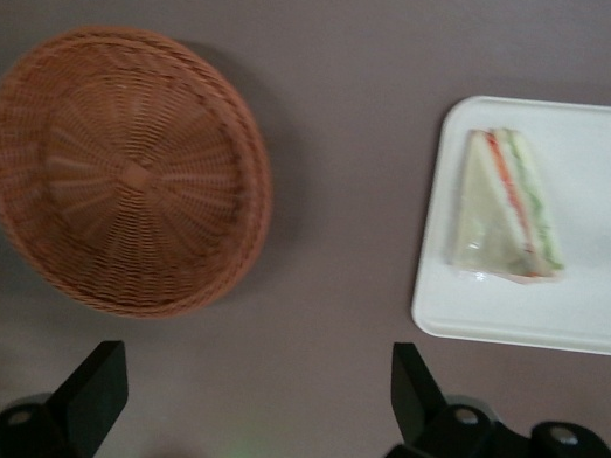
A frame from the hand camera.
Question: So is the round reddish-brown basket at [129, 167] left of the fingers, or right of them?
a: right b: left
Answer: b

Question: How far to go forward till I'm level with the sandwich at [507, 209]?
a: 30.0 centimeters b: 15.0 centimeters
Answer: a

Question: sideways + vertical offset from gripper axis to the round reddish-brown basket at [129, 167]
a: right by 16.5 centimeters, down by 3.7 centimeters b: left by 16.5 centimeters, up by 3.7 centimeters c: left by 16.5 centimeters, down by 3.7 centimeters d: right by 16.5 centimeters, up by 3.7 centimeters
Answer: b

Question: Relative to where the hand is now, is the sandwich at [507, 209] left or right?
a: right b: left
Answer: a

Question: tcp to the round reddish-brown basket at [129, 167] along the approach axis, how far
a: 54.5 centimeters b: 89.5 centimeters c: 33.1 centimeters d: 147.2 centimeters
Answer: c

